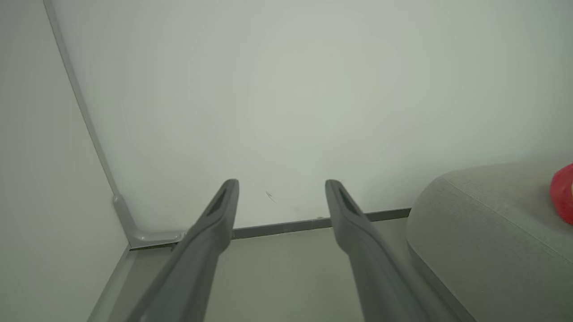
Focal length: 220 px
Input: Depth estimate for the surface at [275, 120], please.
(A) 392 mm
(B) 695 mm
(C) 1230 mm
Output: (B)
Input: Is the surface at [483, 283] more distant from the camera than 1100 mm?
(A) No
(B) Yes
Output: (A)
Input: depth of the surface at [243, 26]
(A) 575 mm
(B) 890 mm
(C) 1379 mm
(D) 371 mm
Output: (A)
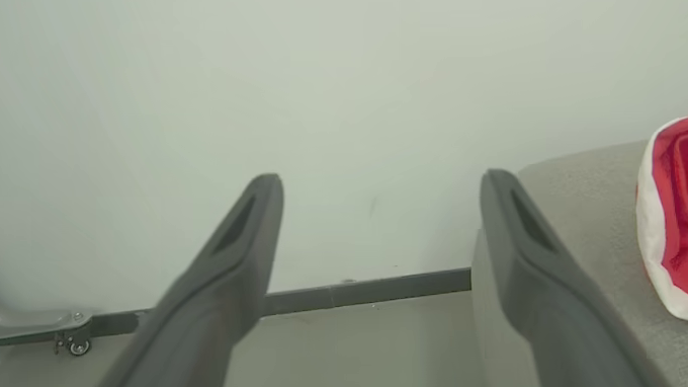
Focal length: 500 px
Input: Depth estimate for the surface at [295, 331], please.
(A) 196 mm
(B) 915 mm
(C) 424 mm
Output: (B)
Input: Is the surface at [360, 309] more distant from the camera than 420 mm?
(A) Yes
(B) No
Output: (A)
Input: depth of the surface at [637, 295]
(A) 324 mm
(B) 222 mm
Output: (A)
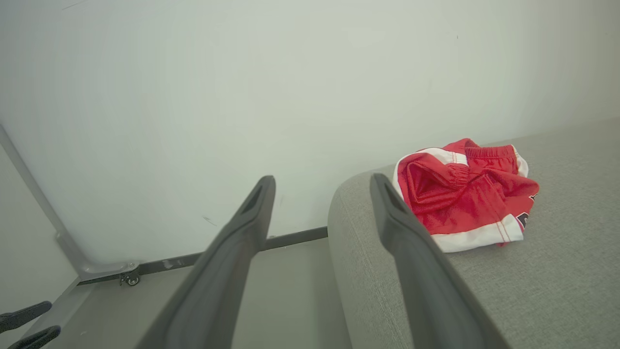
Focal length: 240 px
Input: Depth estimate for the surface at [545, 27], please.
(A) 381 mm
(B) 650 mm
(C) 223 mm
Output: (B)
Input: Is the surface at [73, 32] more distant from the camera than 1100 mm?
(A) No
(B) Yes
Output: (A)
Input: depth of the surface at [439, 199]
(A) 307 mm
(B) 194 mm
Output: (A)
